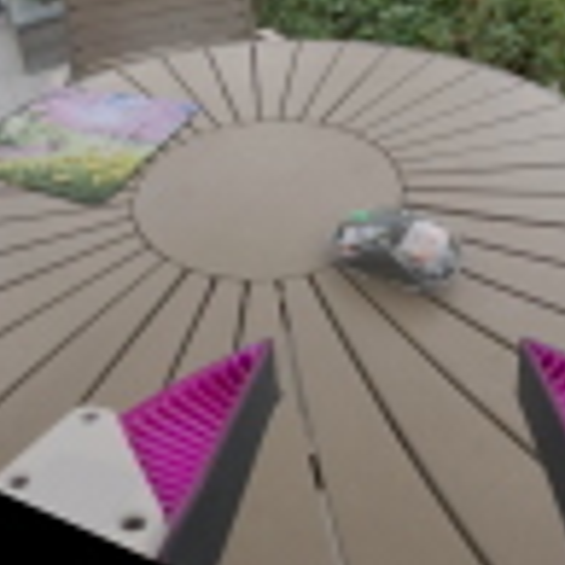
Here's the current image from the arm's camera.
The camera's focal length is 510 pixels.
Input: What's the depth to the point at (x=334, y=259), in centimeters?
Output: 39.1 centimeters
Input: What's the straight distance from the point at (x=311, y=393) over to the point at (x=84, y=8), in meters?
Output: 1.143 meters
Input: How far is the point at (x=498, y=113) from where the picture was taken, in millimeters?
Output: 545 millimeters
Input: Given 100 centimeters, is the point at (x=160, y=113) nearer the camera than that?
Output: yes
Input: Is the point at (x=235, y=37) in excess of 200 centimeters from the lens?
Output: no
